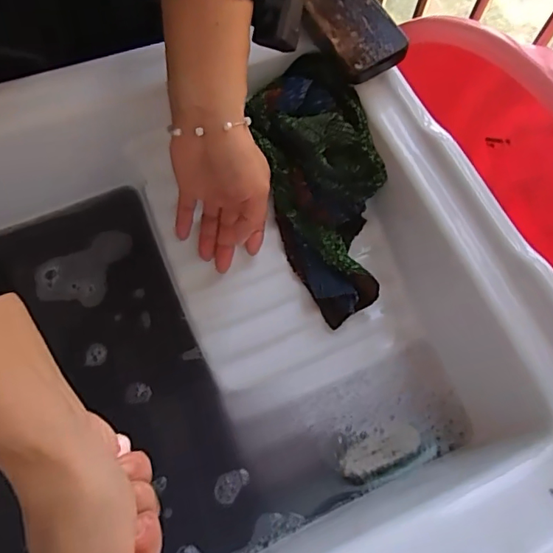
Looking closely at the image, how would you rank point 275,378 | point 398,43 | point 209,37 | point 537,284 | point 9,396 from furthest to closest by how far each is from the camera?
point 275,378 → point 398,43 → point 537,284 → point 209,37 → point 9,396

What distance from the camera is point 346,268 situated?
0.47 meters

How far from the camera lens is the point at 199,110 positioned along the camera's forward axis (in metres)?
0.36

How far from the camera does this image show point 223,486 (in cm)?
45.5

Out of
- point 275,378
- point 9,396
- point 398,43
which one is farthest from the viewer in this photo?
point 275,378

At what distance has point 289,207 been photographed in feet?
1.55

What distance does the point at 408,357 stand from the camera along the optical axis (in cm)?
48.6

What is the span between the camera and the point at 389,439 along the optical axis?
1.531 feet

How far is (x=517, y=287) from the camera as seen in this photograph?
39.6 cm

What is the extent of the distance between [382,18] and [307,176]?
153 mm

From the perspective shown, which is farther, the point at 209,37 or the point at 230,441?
the point at 230,441

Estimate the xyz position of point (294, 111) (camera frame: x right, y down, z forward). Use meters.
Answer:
(0.017, -0.150, 0.460)

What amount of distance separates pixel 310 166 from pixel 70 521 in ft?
1.00

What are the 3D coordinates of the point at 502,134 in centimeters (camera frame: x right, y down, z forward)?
(33.7, -21.2, 74.5)

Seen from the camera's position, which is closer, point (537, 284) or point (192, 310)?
point (537, 284)

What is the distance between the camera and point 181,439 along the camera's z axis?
0.47m

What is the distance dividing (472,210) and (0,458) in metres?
0.35

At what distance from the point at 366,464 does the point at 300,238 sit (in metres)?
0.20

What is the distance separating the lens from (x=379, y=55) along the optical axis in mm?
430

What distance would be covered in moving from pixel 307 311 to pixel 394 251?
103mm

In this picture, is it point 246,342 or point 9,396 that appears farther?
point 246,342

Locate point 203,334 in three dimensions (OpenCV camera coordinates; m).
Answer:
(-0.064, 0.050, 0.489)

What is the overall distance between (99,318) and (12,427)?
9.70 inches
